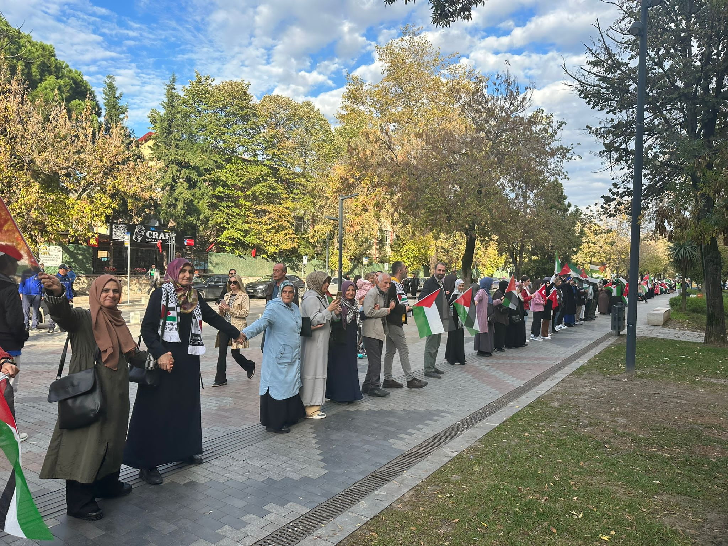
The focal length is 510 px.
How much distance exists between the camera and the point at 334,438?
5.76 meters

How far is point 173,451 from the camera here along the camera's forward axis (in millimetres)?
4547

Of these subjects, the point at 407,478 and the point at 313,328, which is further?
the point at 313,328

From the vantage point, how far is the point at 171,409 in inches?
176

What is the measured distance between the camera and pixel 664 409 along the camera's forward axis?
734 centimetres

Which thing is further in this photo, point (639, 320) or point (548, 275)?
point (548, 275)

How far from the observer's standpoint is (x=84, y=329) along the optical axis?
3.73 metres

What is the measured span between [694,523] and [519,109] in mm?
19680

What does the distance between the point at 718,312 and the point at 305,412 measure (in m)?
12.9

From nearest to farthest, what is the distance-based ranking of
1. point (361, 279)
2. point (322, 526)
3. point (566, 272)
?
point (322, 526)
point (361, 279)
point (566, 272)

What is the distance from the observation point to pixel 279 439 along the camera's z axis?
5.73 metres

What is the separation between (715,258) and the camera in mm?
13734

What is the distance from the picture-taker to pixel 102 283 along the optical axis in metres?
3.82

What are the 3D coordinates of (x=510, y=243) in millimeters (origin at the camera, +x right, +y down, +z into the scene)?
(6867, -1370, 23672)

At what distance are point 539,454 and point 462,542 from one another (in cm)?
207

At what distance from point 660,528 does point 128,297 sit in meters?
22.6

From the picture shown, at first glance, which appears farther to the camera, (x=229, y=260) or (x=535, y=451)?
(x=229, y=260)

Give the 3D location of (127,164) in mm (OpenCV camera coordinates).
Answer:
(-11826, -5446, 25328)

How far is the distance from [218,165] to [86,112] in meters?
14.2

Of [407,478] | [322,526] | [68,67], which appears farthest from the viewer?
[68,67]

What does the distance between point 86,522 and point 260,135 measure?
37006 millimetres

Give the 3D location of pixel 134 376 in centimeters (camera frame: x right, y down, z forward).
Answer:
(-189, 86, 418)

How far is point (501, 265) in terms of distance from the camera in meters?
57.8
